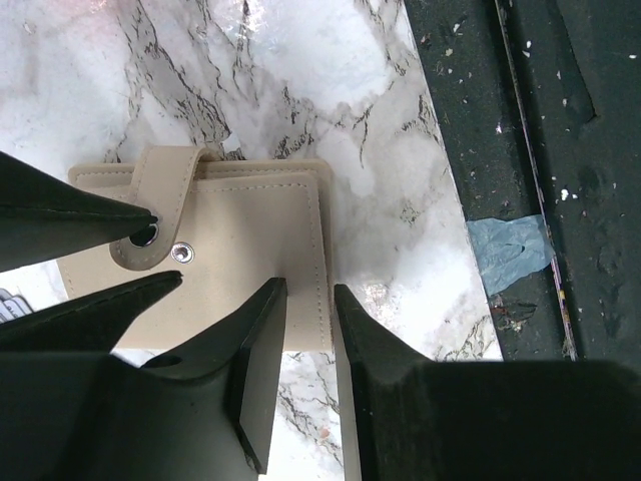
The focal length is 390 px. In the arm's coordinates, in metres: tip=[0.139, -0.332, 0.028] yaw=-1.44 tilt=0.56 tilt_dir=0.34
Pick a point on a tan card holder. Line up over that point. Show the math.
Tan card holder: at (243, 222)
Spot straight below the gripper: (306, 293)
Gap right in the picture ~ -0.022 m
Gap up in the picture ~ 0.028 m
Picture right, in the arm's axes = (cos(yaw), sin(yaw)) = (cos(-1.44), sin(-1.44)) = (0.130, -0.991)
Picture up, in the arm's axes = (-sin(yaw), cos(yaw)) = (0.991, 0.130)
Move = gap right * picture right + gap up * picture up = -0.022 * (0.130, -0.991) + 0.028 * (0.991, 0.130) = (0.025, 0.025) m
Target = tip + move = (0.139, -0.332) + (0.025, 0.025) = (0.164, -0.307) m
Distance to move = sqrt(0.025**2 + 0.025**2) = 0.035 m
Lined up before moving (within 0.02 m)? 0.035 >= 0.02, so no
